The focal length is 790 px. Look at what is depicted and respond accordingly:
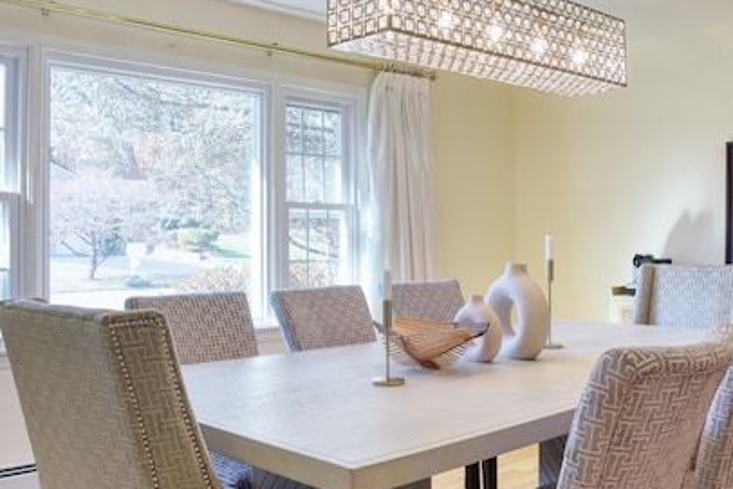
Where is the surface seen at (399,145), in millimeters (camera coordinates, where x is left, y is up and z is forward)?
(-198, 599, 4752)

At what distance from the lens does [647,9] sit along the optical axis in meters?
4.49

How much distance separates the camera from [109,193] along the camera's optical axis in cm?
379

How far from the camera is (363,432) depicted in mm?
1549

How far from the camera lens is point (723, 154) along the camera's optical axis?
4873 mm

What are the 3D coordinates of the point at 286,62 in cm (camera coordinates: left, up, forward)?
(45, 103, 439)

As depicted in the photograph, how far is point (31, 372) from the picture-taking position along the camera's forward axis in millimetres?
1511

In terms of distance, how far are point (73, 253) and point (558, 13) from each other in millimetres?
2399

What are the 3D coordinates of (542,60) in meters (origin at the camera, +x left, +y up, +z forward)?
(-0.61, 0.64, 2.77)

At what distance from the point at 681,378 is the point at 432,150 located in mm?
3807

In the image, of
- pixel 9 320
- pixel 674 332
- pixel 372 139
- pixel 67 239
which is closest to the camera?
pixel 9 320

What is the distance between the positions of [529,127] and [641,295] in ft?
7.59

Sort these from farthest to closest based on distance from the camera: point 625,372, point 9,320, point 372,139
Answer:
point 372,139 > point 9,320 > point 625,372

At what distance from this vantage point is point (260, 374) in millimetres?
2237

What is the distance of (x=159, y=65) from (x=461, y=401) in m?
2.67

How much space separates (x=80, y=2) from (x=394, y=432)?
9.48 feet

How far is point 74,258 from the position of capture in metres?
3.67

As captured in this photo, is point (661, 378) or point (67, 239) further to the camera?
point (67, 239)

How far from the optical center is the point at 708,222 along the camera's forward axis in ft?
16.1

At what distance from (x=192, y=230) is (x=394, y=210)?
1.24m

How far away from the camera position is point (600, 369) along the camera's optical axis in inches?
50.5

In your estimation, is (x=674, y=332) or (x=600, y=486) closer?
(x=600, y=486)

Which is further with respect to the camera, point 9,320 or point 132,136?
point 132,136
